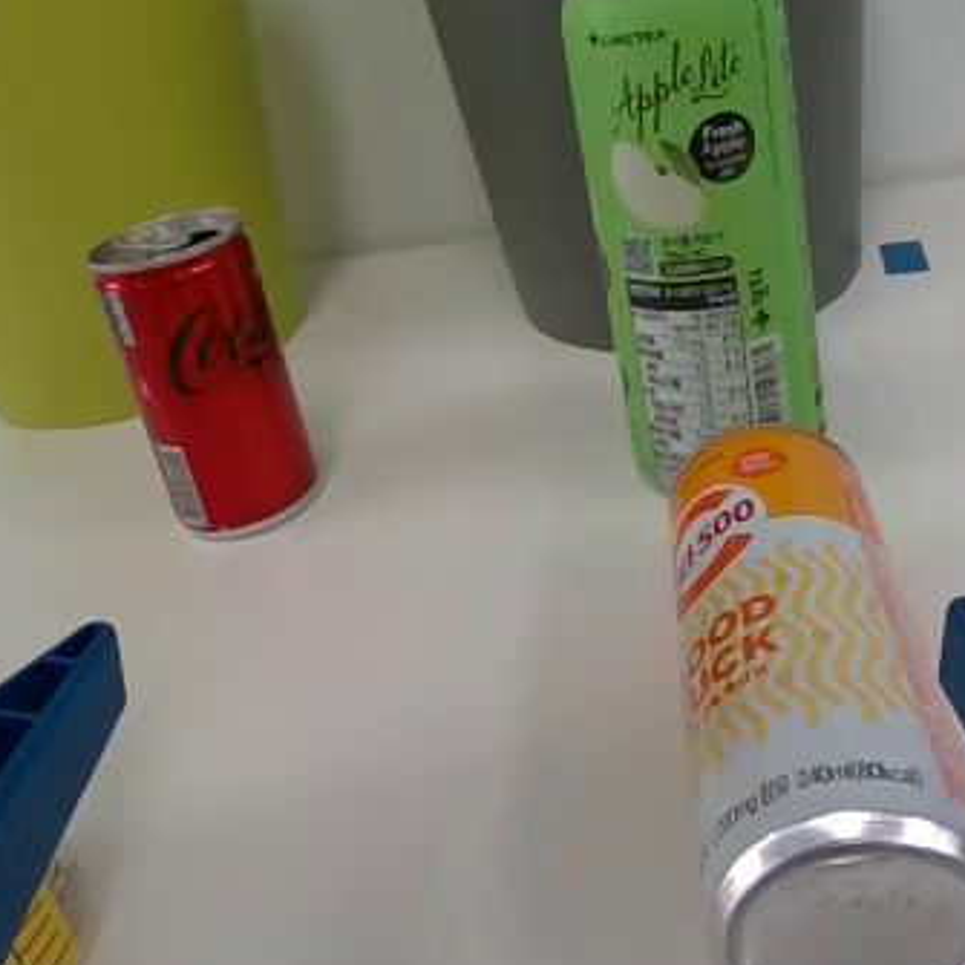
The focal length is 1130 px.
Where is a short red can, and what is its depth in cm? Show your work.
Pixel: (205, 370)
Edges: (157, 223), (259, 529)
Apparent size = √((259 - 157)² + (529 - 223)²) = 323 px
Physical size ≈ 11.1 cm
Distance = focal length × physical size / apparent size = 1130 × 11.1 / 323 = 38.8 cm
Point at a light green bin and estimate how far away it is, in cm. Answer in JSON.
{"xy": [50, 116], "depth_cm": 44.9}
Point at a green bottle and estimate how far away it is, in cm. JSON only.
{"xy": [695, 168], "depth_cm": 31.1}
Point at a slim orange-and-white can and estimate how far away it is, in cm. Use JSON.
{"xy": [819, 712], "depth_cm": 19.9}
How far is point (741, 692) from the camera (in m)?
0.213
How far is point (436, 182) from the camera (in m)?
0.637
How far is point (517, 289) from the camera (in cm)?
56.4
